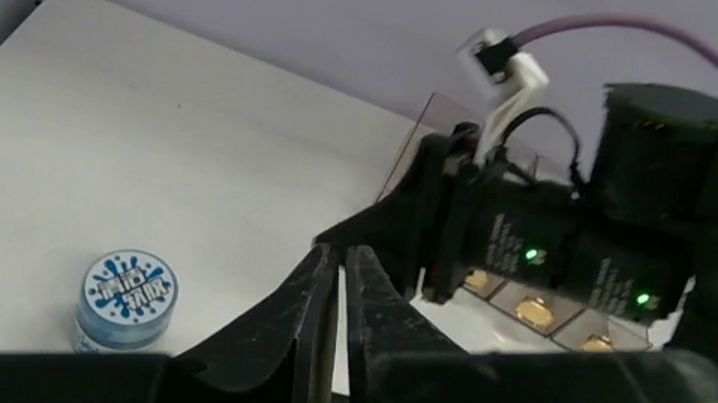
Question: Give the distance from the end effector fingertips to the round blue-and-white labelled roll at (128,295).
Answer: ~290 millimetres.

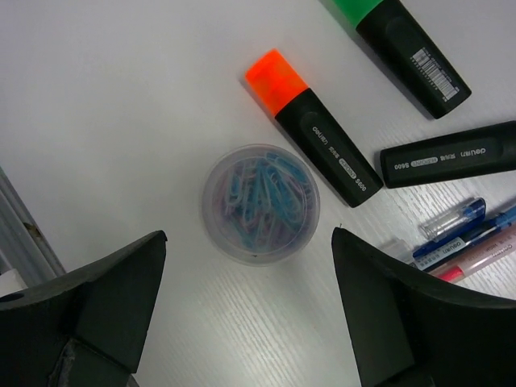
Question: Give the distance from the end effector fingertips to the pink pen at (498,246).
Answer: ~150 millimetres.

